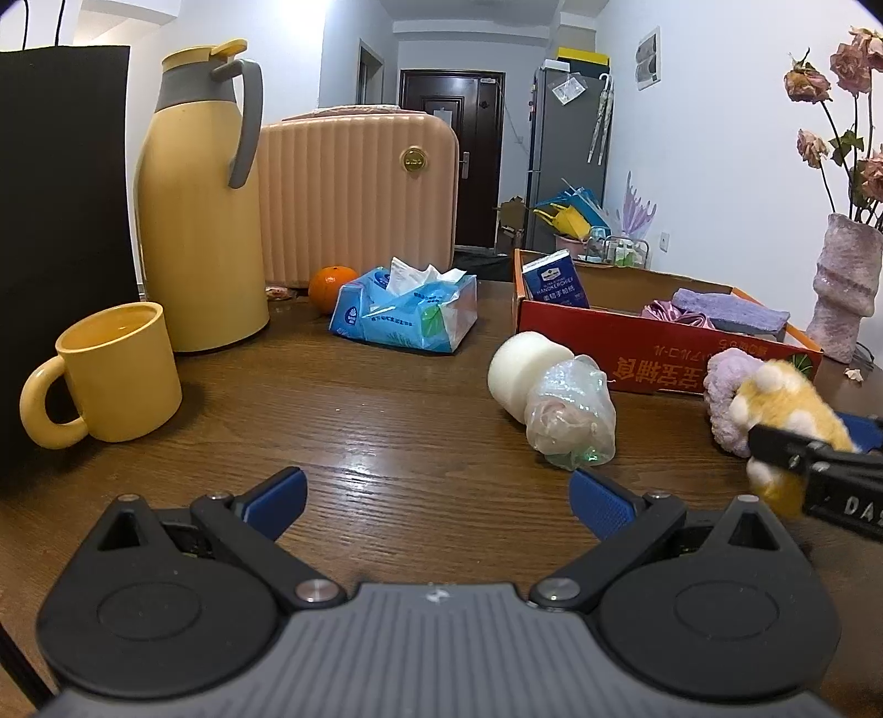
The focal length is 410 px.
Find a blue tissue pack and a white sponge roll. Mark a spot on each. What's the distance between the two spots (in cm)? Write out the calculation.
Blue tissue pack: at (430, 317), depth: about 37.2 cm
White sponge roll: at (522, 360), depth: about 26.5 cm
Gap in the image plane: about 7.4 cm
Depth gap = 37.2 - 26.5 = 10.7 cm
Straight-line distance = sqrt(gap in the image plane^2 + depth gap^2) = sqrt(7.4^2 + 10.7^2) = 13.0 cm
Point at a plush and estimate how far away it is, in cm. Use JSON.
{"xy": [777, 395], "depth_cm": 17.2}
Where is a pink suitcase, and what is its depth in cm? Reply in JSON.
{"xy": [357, 185], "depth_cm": 45.4}
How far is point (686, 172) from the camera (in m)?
1.40
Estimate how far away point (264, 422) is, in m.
0.27
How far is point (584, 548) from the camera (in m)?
0.19
